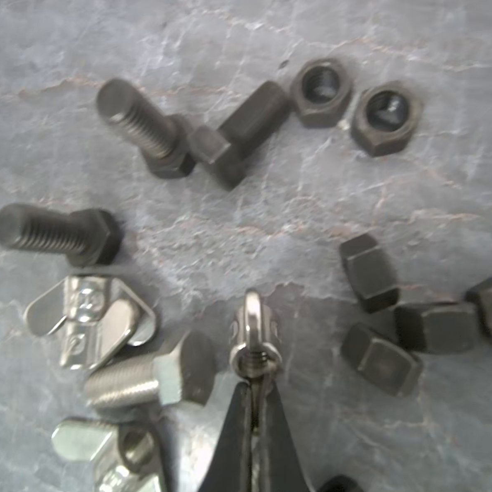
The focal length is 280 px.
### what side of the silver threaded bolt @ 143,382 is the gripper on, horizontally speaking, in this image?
right

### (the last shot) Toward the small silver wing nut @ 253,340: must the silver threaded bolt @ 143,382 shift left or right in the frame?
right

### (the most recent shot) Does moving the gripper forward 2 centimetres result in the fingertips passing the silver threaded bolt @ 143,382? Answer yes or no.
yes

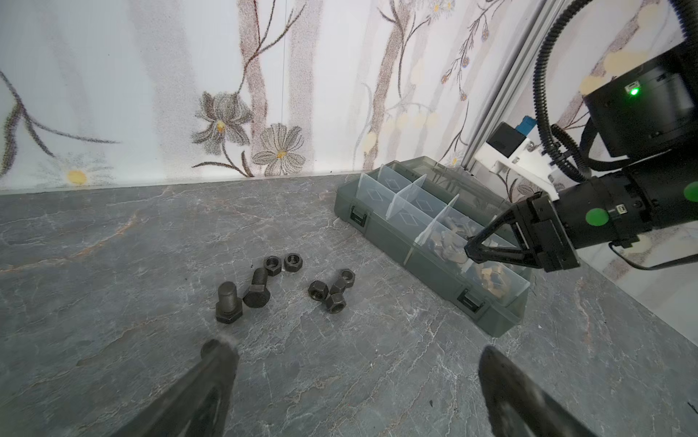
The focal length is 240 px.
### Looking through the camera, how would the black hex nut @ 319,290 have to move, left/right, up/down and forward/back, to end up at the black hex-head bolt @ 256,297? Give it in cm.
6.3 centimetres left, 0.1 centimetres down, 2.2 centimetres back

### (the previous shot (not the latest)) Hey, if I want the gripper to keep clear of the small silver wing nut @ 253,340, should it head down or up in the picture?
down

